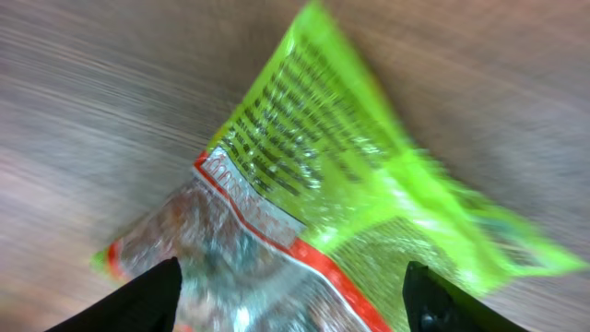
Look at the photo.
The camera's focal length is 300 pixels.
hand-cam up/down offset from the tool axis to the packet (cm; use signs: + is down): -0.3
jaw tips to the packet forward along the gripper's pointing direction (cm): 3.7
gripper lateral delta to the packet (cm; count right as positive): 1.0
